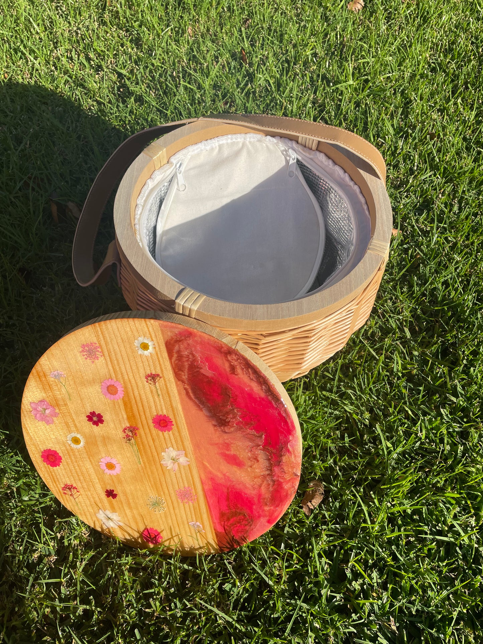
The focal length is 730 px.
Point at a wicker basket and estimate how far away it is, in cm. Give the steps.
Pixel: (245, 323)
Endpoints: (88, 200), (377, 284)
Size in the image = √((377 - 88)² + (284 - 200)²) = 301 px
Physical size ≈ 34.1 cm
Distance = focal length × physical size / size in the image = 730 × 34.1 / 301 = 82.7 cm
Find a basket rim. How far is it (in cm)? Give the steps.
Pixel: (228, 308)
Endpoints: (114, 217), (384, 257)
Size in the image = √((384 - 114)² + (257 - 217)²) = 273 px
Physical size ≈ 30.4 cm
Distance = focal length × physical size / size in the image = 730 × 30.4 / 273 = 81.3 cm
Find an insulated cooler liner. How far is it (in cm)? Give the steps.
Pixel: (252, 219)
Endpoints: (136, 211), (368, 227)
Size in the image = √((368 - 136)² + (227 - 211)²) = 233 px
Physical size ≈ 34.0 cm
Distance = focal length × physical size / size in the image = 730 × 34.0 / 233 = 106.5 cm
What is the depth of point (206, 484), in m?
0.795
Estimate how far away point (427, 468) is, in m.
0.929
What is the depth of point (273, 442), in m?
0.752
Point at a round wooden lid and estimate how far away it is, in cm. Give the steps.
Pixel: (163, 432)
Endpoints: (29, 377), (296, 489)
Size in the image = √((296 - 29)² + (489 - 377)²) = 290 px
Physical size ≈ 30.6 cm
Distance = focal length × physical size / size in the image = 730 × 30.6 / 290 = 77.0 cm
